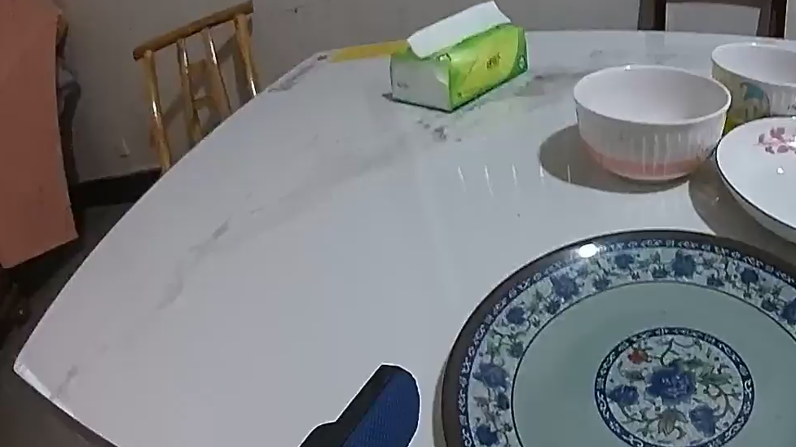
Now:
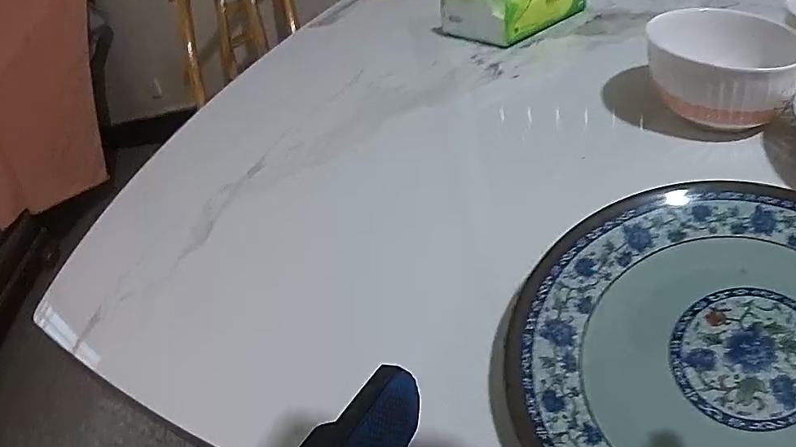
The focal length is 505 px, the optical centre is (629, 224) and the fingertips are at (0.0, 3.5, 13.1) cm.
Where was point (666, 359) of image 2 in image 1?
[591, 396]
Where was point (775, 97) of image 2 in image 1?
[695, 147]
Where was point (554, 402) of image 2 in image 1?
[488, 436]
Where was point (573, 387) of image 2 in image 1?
[505, 423]
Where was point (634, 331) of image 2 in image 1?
[561, 372]
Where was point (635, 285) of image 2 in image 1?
[562, 330]
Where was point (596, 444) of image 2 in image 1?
out of view
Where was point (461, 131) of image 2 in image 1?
[408, 193]
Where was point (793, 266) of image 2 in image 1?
[712, 305]
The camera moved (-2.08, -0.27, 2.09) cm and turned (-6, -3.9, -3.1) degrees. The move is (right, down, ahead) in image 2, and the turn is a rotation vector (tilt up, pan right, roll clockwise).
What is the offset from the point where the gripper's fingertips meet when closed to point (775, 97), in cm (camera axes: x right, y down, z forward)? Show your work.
In image 1: (695, 147)
Lens distortion: too large to triangulate
Depth by eye ~ 30.0 cm
Right of the camera ~ 9.2 cm
Down from the camera ~ -8.0 cm
From the fingertips = (right, down, depth) - fingertips = (9.2, -8.0, 30.0) - (0.0, 3.5, 13.1) = (9.2, -11.5, 16.9) cm
Is that point where the fingertips would close? no
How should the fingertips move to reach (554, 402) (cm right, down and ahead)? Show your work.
In image 1: (488, 436)
Lens distortion: too large to triangulate
Depth by eye ~ 17.9 cm
Right of the camera ~ -2.8 cm
Down from the camera ~ 6.7 cm
From the fingertips = (right, down, depth) - fingertips = (-2.8, 6.7, 17.9) - (0.0, 3.5, 13.1) = (-2.8, 3.2, 4.8) cm
Is that point where the fingertips would close? no
